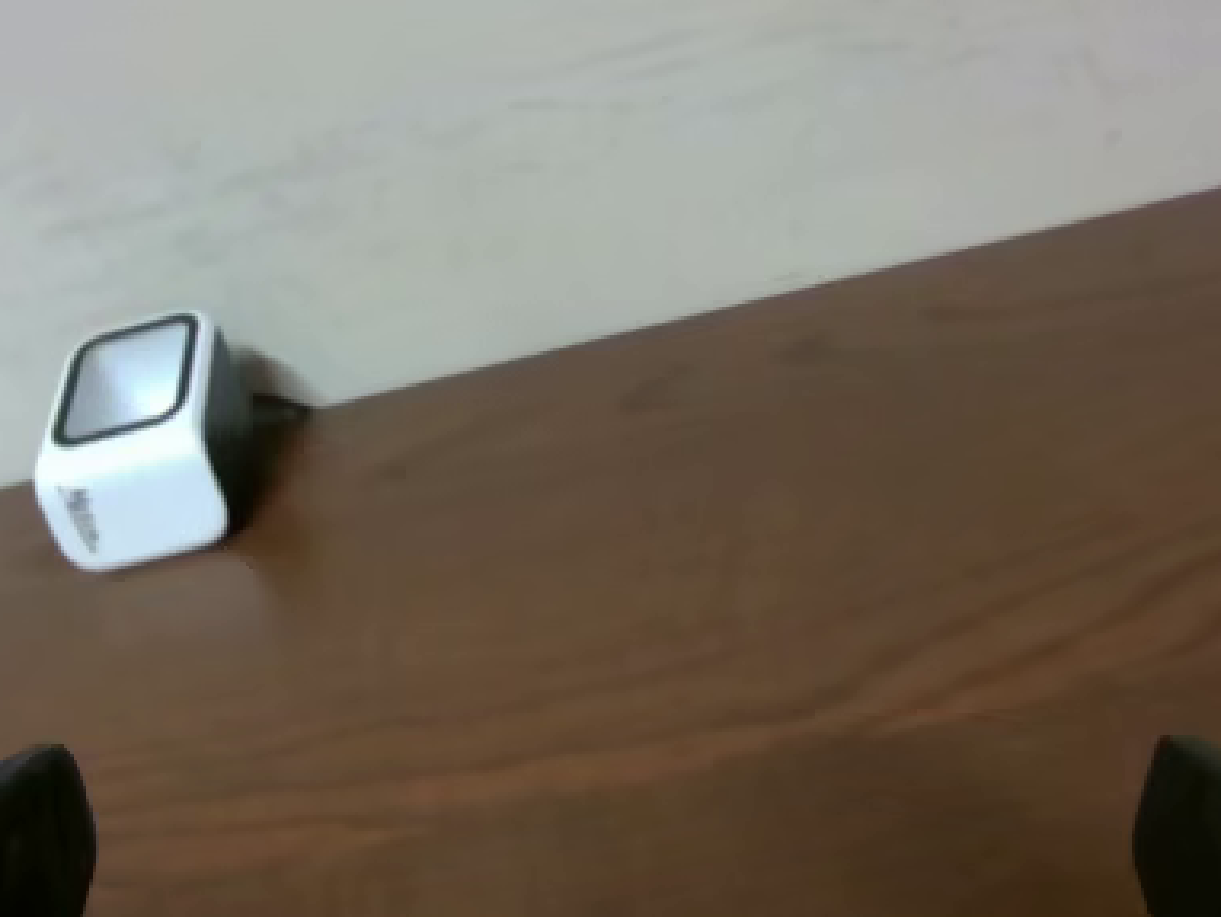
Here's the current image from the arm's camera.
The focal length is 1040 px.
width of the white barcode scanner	10.4 centimetres
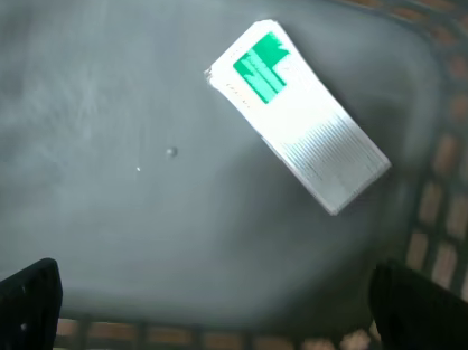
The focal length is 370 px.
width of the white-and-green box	5.0 centimetres
